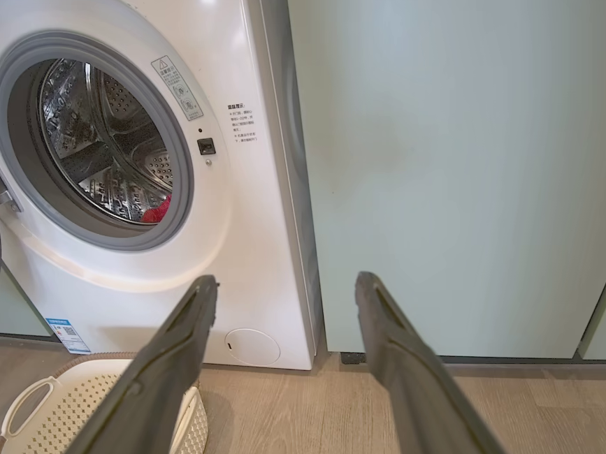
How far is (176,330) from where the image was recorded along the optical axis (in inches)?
3.14

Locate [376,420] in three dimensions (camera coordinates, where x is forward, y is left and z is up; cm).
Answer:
(60.8, -12.9, -34.2)

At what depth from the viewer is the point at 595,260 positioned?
0.487 m

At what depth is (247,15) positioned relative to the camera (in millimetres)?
361

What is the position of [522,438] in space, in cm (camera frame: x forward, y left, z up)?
(56.2, -35.7, -34.6)

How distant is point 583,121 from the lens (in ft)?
1.295

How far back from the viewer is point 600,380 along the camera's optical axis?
640mm

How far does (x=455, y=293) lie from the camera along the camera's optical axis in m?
0.540

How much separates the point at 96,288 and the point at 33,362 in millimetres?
437

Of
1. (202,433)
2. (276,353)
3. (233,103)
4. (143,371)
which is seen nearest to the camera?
(143,371)

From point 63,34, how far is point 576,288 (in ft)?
2.562

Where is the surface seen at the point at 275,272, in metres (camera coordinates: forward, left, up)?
(0.550, 0.045, -0.075)

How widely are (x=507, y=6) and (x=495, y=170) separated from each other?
0.581 ft

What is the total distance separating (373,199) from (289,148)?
0.131 metres

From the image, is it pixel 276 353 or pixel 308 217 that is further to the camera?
pixel 276 353

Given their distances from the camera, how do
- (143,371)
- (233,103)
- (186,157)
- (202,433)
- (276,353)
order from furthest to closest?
1. (276,353)
2. (202,433)
3. (186,157)
4. (233,103)
5. (143,371)

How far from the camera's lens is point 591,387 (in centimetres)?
63.0

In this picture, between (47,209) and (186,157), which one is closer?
(186,157)

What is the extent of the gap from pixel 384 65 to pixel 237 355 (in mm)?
576

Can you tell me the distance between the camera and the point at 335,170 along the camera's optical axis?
45.2 centimetres

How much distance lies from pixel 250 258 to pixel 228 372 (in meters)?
0.321

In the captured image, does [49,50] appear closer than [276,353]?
Yes

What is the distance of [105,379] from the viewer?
0.618m
